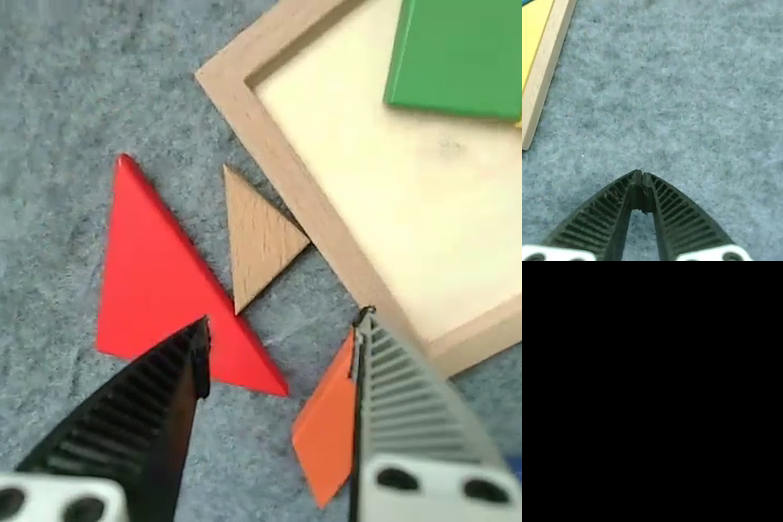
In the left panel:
(1) Next: the red triangle located at (x=155, y=278) or the surface at (x=396, y=478), which is closer to the camera?
[a] the red triangle located at (x=155, y=278) [b] the surface at (x=396, y=478)
Solution: [b] the surface at (x=396, y=478)
(2) Next: the small wooden triangle located at (x=259, y=233) or the surface at (x=60, y=468), which is closer to the camera?
[a] the small wooden triangle located at (x=259, y=233) [b] the surface at (x=60, y=468)
Solution: [b] the surface at (x=60, y=468)
(3) Next: the surface at (x=312, y=299) or the surface at (x=115, y=462), which is closer to the camera?
[a] the surface at (x=115, y=462) [b] the surface at (x=312, y=299)
Solution: [a] the surface at (x=115, y=462)
(4) Next: the surface at (x=243, y=191) or the surface at (x=366, y=452), which is closer to the camera?
[a] the surface at (x=366, y=452) [b] the surface at (x=243, y=191)
Solution: [a] the surface at (x=366, y=452)
